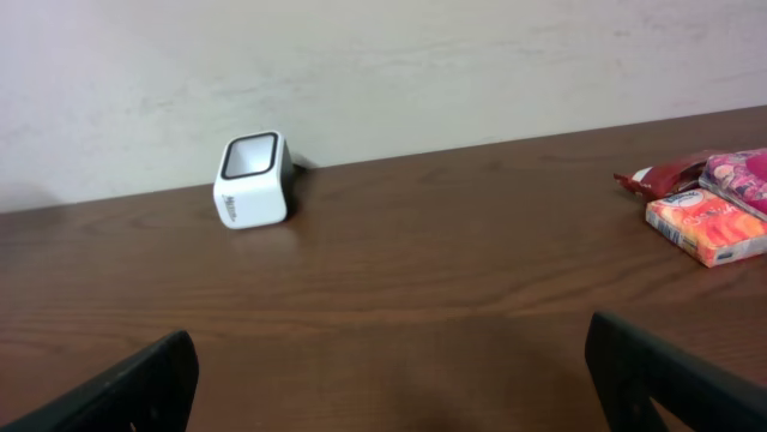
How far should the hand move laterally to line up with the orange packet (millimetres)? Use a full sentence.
Centering the tool tip on the orange packet calls for a sideways translation of 275mm right.
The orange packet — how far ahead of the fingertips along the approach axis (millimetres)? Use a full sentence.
In the pointing direction, the distance still to close between the jaws and the orange packet is 207mm.
